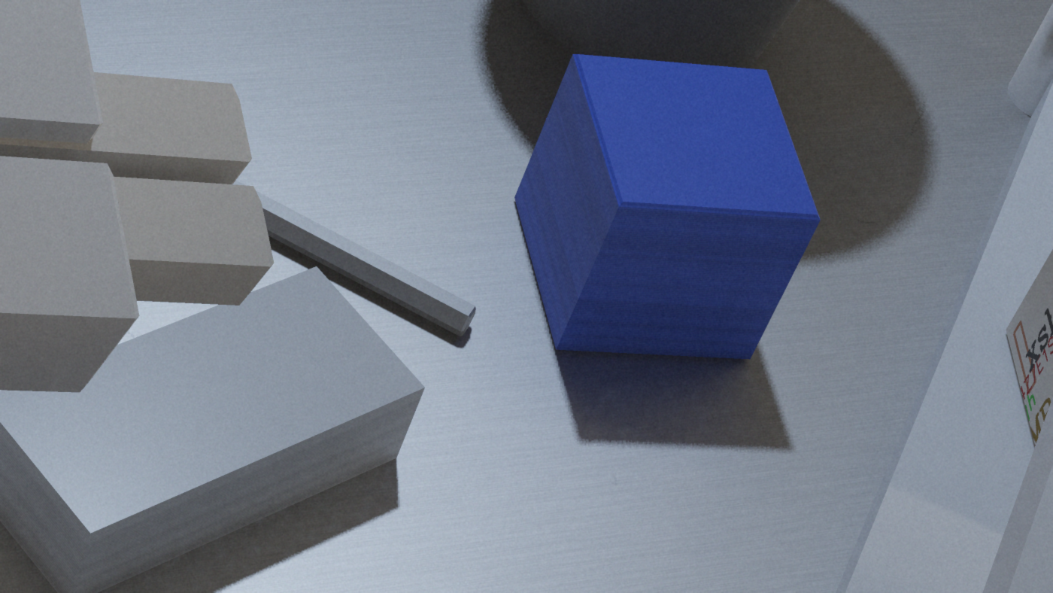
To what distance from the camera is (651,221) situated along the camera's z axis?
611 mm

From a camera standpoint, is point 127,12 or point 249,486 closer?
point 249,486

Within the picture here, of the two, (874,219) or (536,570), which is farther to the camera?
(874,219)

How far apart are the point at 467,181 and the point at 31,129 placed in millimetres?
273

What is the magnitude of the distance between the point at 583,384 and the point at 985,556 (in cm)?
8.6

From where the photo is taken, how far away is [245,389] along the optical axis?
22.65 inches

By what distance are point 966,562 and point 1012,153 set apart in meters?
0.148

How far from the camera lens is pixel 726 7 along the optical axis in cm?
68.3

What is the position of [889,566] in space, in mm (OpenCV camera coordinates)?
(68, 50, 596)

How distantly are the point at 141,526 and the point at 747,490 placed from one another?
131mm

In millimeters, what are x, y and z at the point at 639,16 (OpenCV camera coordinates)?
(24, -60, 686)

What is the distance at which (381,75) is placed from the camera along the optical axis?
0.677m

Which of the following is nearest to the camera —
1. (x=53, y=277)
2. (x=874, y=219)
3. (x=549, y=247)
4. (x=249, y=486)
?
(x=53, y=277)

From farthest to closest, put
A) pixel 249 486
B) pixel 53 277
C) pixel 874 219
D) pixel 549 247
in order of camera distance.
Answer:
pixel 874 219, pixel 549 247, pixel 249 486, pixel 53 277

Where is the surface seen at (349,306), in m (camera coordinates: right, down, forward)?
(-0.033, 0.002, 0.597)

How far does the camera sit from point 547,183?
64.4cm

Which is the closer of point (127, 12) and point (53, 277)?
point (53, 277)

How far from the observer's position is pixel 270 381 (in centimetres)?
57.8

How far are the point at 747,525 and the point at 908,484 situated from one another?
0.032 metres

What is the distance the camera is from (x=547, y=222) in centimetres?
64.2

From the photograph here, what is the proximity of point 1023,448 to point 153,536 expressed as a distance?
17.9 centimetres

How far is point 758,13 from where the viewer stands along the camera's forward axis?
0.690 meters

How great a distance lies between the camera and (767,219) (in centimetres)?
61.8
